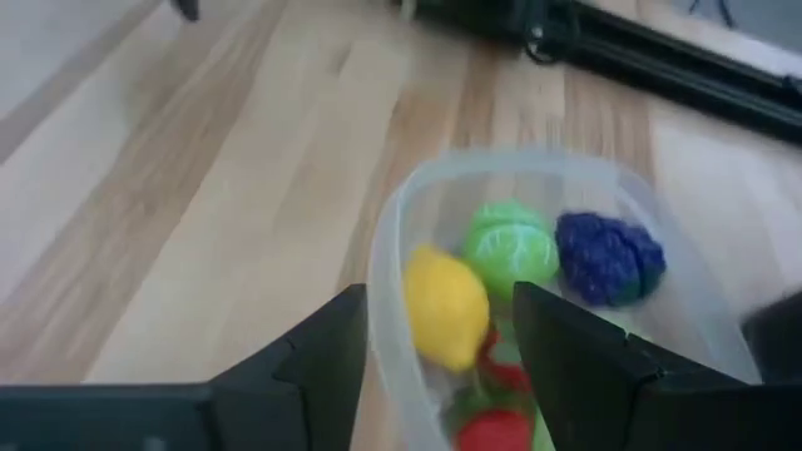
The way the container located at x=558, y=182 must go, vertically in the frame, to land at the yellow lemon located at x=444, y=288 is down.
the yellow lemon located at x=444, y=288 is the destination; in depth from the camera, the container located at x=558, y=182 goes closer
